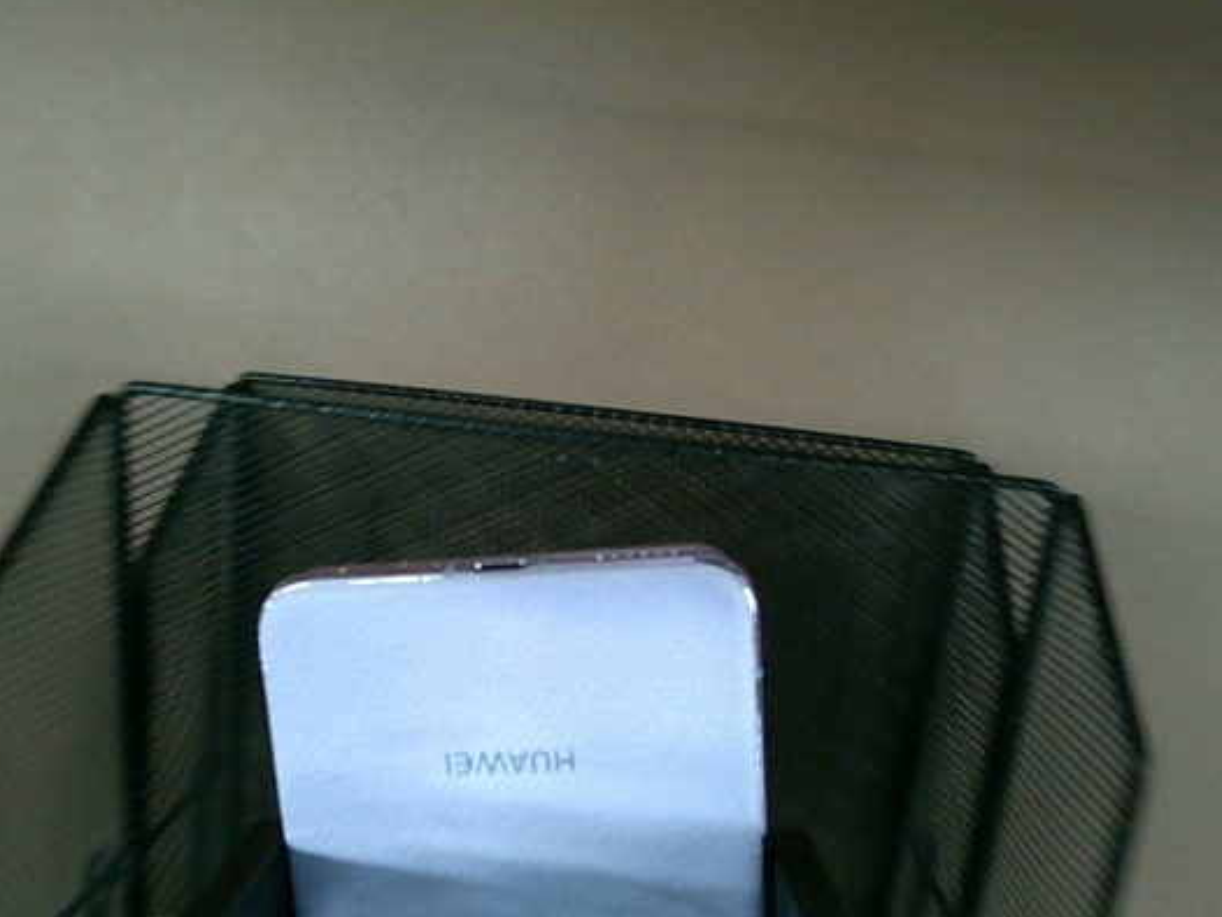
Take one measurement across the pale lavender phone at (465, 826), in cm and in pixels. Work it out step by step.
True size: about 7.4 cm
Endpoints: (284, 834), (763, 813)
Apparent size = sqrt((763 - 284)^2 + (834 - 813)^2) = 479 px
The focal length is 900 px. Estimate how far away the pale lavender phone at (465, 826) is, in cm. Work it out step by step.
Distance from the camera = focal length * true size / apparent size = 900 * 7.4 / 479 = 13.9 cm
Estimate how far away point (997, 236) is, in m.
0.275
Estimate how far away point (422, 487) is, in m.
0.293
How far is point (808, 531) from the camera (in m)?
0.292
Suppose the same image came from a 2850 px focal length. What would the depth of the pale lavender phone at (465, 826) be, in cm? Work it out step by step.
Distance from the camera = focal length * true size / apparent size = 2850 * 7.4 / 479 = 44.0 cm
